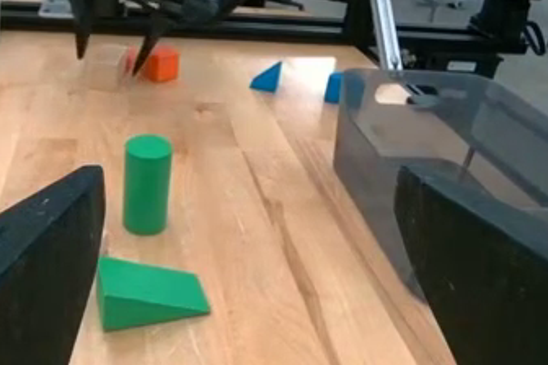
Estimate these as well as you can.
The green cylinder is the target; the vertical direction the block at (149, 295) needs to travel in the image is up.
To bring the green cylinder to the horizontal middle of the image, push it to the right.
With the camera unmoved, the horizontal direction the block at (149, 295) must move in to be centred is right.
